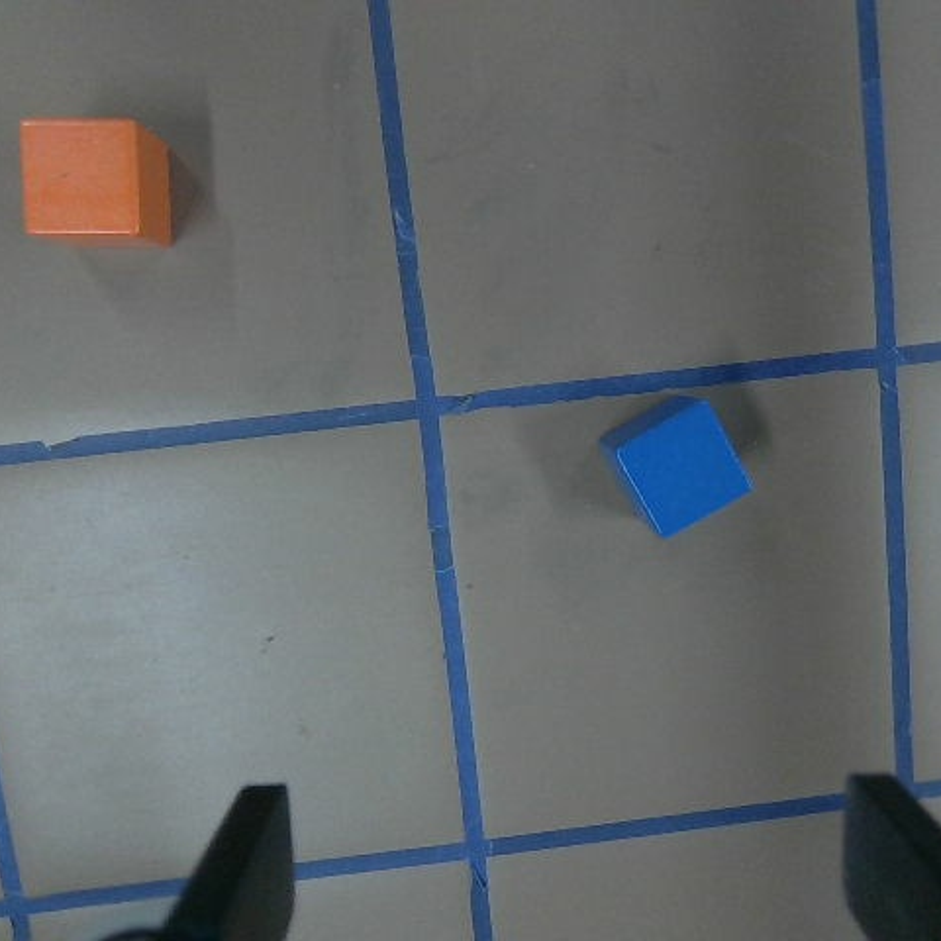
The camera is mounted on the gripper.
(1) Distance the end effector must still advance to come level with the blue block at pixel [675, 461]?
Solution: 26.4 centimeters forward.
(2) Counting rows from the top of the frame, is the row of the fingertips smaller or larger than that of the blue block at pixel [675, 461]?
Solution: Larger.
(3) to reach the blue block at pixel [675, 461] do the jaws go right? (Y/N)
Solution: Y
